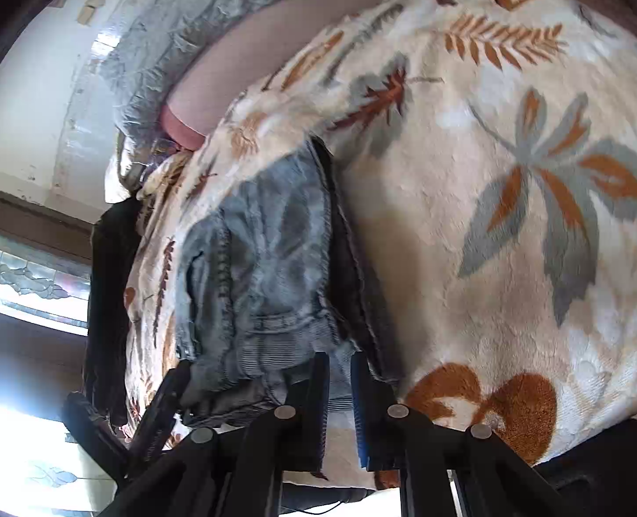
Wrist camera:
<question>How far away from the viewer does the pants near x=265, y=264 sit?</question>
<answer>0.189 metres</answer>
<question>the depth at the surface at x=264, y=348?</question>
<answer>0.160 metres</answer>
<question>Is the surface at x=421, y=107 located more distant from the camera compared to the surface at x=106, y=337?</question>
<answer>No</answer>
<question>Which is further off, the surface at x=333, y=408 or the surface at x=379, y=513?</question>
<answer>The surface at x=379, y=513</answer>
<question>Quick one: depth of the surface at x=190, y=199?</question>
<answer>0.494 metres</answer>
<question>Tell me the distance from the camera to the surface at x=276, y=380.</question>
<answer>0.152 metres</answer>
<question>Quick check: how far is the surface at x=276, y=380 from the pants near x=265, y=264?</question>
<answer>0.080 metres</answer>
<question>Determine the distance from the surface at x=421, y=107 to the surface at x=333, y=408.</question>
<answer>0.238 metres</answer>
